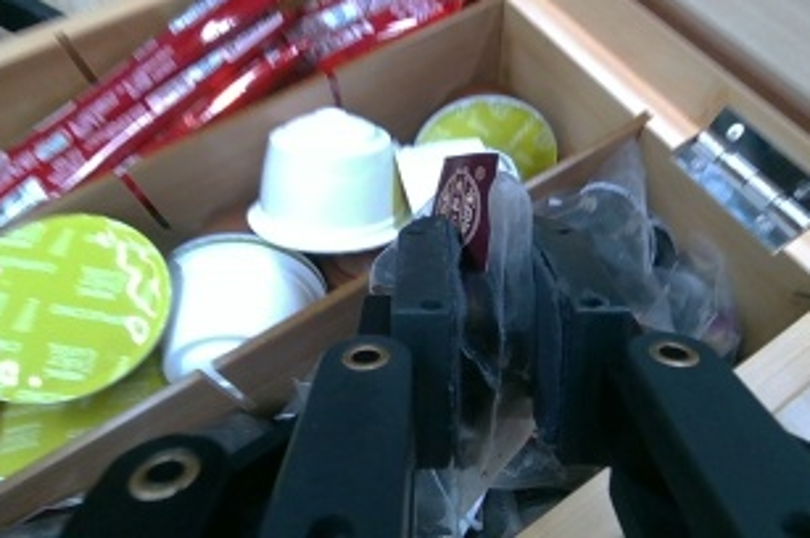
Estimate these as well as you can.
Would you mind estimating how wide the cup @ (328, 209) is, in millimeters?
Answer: 41 millimeters
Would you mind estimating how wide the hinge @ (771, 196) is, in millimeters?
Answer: 20 millimeters
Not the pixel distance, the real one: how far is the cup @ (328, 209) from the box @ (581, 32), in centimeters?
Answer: 10 centimeters
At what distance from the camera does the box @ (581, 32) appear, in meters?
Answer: 0.19 meters
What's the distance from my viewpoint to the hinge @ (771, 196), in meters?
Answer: 0.16 meters
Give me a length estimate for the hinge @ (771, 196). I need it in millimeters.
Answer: 37 millimeters
